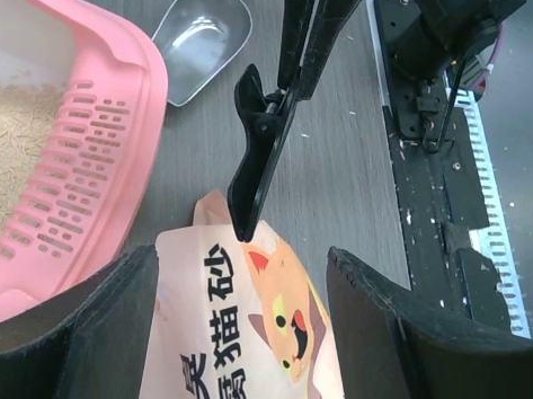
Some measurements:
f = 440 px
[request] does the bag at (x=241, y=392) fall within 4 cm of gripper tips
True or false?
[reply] False
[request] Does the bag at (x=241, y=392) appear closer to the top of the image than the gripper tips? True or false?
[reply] False
